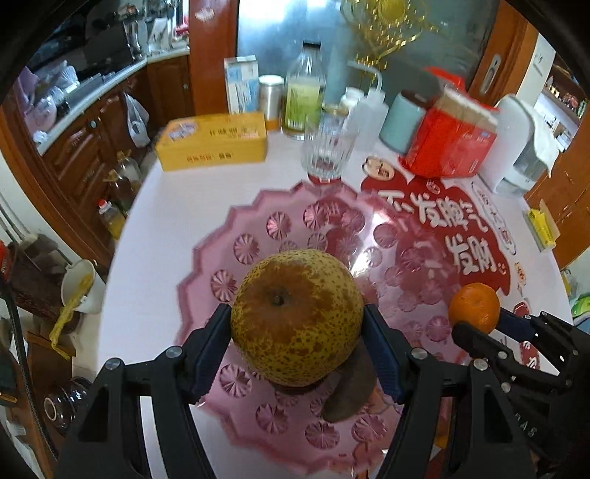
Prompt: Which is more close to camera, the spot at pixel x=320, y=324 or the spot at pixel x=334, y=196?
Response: That's the spot at pixel x=320, y=324.

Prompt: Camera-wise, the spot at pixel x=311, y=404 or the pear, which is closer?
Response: Looks like the pear.

